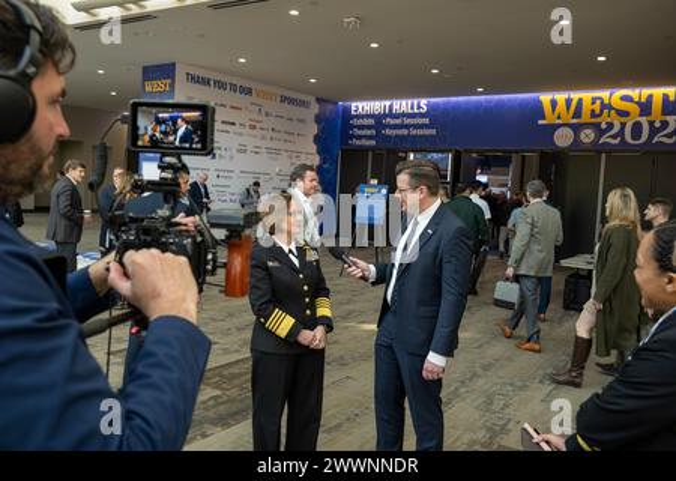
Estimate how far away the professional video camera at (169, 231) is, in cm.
104.6
